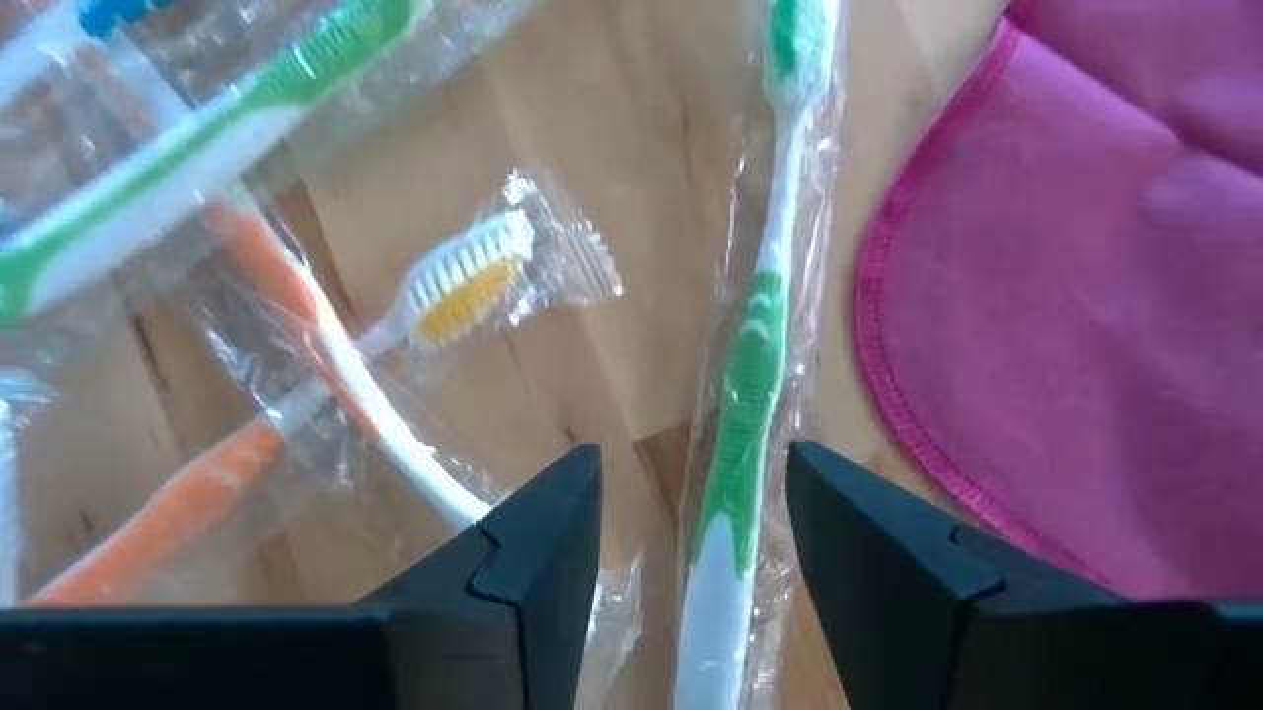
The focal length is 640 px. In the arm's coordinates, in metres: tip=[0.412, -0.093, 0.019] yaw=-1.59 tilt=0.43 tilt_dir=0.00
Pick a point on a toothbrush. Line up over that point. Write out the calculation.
Toothbrush: at (147, 194)
Spot straight below the gripper: (696, 449)
Error right in the picture ≈ -0.102 m
Error up in the picture ≈ 0.047 m
Picture right, in the arm's axes = (cos(yaw), sin(yaw)) = (cos(-1.59), sin(-1.59)) = (-0.019, -1.000)
Picture up, in the arm's axes = (-sin(yaw), cos(yaw)) = (1.000, -0.019)
Move = error right × picture right + error up × picture up = -0.102 × (-0.019, -1.000) + 0.047 × (1.000, -0.019) = (0.049, 0.101) m
Target = tip + move = (0.412, -0.093) + (0.049, 0.101) = (0.461, 0.008) m
Distance to move = √(0.049² + 0.101²) = 0.112 m
Lined up before moving (within 0.02 m)? 0.112 ≥ 0.02, so no
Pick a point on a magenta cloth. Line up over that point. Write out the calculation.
Magenta cloth: at (1058, 284)
Spot straight below the gripper: (696, 449)
Error right in the picture ≈ 0.078 m
Error up in the picture ≈ 0.036 m
Picture right, in the arm's axes = (cos(yaw), sin(yaw)) = (cos(-1.59), sin(-1.59)) = (-0.019, -1.000)
Picture up, in the arm's axes = (-sin(yaw), cos(yaw)) = (1.000, -0.019)
Move = error right × picture right + error up × picture up = 0.078 × (-0.019, -1.000) + 0.036 × (1.000, -0.019) = (0.035, -0.079) m
Target = tip + move = (0.412, -0.093) + (0.035, -0.079) = (0.447, -0.172) m
Distance to move = √(0.035² + (-0.079)²) = 0.086 m
Lined up before moving (within 0.02 m)? 0.086 ≥ 0.02, so no
